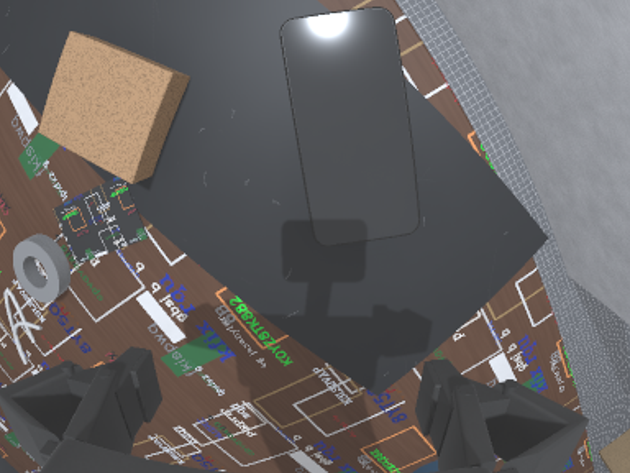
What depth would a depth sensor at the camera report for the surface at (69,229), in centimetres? It's 27.5 cm away.
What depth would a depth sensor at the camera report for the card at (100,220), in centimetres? It's 27.1 cm away.
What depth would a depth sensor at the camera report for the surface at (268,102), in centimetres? It's 24.0 cm away.
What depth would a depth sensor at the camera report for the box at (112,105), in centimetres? It's 21.0 cm away.
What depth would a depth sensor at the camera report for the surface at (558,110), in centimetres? It's 57.4 cm away.
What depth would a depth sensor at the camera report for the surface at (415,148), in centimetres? It's 24.7 cm away.
